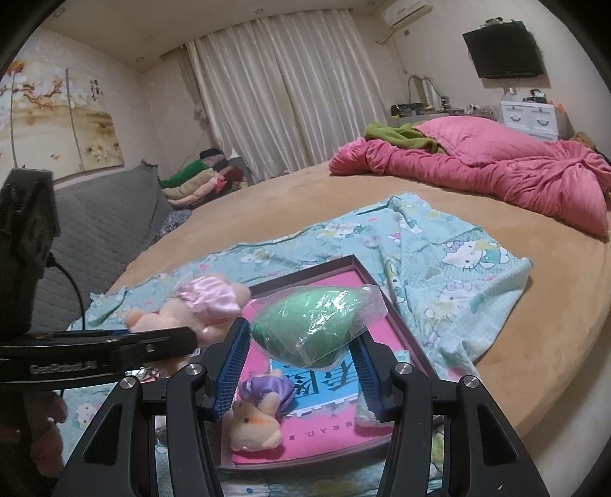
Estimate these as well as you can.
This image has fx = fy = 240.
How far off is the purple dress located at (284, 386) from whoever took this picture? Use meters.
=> 0.215
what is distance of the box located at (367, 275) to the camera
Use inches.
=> 13.6
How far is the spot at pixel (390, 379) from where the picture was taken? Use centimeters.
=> 7.1
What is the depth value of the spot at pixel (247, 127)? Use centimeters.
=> 241.6
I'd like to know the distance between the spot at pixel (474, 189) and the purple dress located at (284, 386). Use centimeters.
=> 67.0
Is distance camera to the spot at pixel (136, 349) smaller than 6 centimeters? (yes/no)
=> No.
